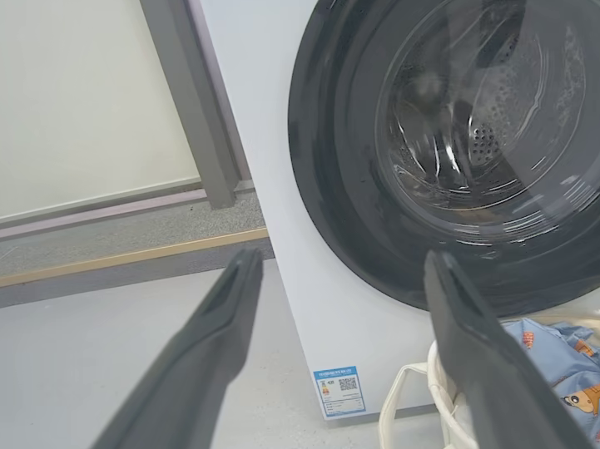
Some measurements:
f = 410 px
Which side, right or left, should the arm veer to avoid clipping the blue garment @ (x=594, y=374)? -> left
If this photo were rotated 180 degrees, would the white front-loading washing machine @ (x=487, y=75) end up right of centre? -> no
